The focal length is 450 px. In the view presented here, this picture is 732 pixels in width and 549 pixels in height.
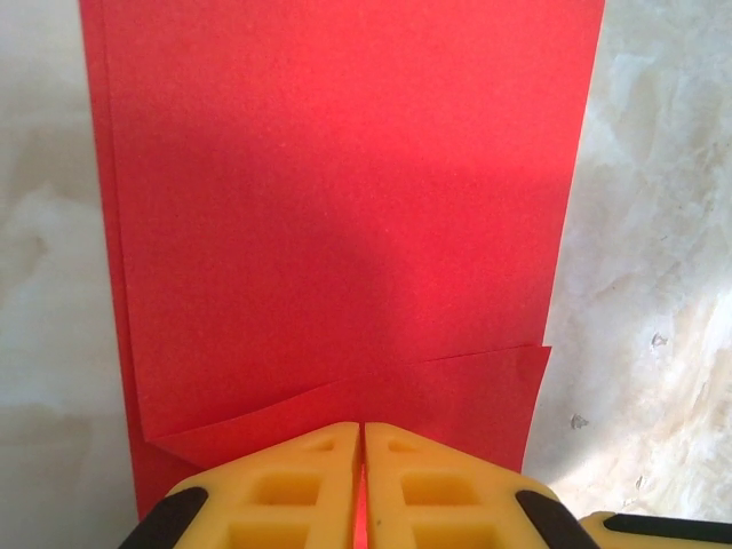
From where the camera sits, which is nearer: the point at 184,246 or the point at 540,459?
the point at 184,246

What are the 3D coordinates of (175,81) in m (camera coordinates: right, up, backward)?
(-0.025, 0.027, -0.061)

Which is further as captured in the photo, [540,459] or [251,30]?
[540,459]

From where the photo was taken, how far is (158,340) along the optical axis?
0.067m

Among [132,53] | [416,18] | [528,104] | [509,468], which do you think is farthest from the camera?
[509,468]

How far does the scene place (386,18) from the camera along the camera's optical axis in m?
0.076

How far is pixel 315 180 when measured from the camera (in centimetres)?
7.5

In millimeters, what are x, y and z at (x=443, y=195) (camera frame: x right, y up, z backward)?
(17, 17, -92)

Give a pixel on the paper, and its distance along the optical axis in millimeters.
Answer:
(343, 206), 80 millimeters

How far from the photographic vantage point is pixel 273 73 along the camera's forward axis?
0.068 m

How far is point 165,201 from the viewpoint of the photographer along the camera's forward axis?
6.3cm

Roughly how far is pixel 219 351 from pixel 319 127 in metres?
0.040

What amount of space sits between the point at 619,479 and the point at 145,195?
20.6cm

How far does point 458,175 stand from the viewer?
93 millimetres

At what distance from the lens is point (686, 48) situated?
0.135 m

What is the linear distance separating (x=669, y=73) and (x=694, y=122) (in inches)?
1.07

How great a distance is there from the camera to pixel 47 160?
0.182ft

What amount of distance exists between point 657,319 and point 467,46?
0.446 feet
